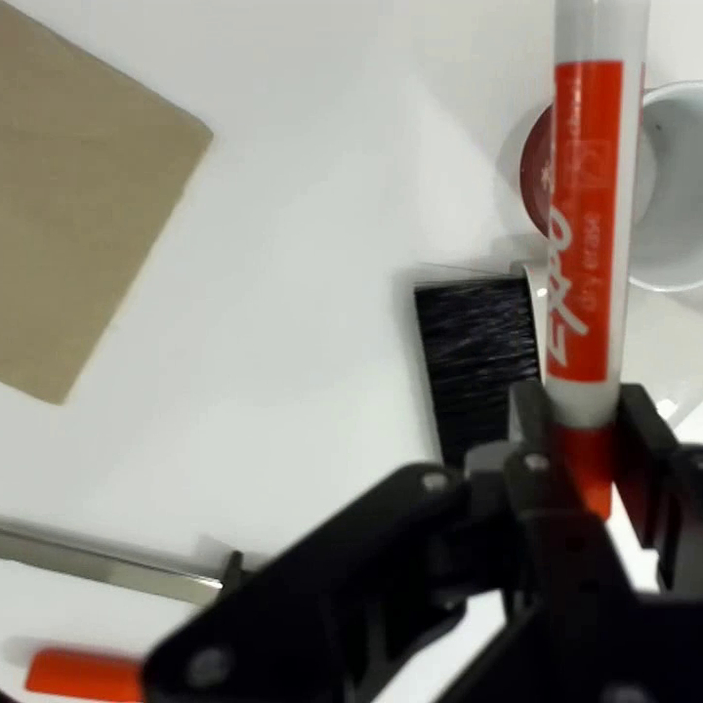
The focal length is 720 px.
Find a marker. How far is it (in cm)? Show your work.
Position in the image: (592, 245)
Edge pixels: (548, 257), (627, 259)
Size in pixels = √((627 − 548)² + (259 − 257)²) = 79 px
True size ≈ 1.6 cm
Distance = focal length × true size ÷ size in pixels = 720 × 1.6 ÷ 79 = 14.6 cm
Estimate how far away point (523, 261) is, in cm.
41.3
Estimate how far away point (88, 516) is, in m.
0.41
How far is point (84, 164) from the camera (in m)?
0.34
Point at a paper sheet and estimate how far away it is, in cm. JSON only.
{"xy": [25, 206], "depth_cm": 34.0}
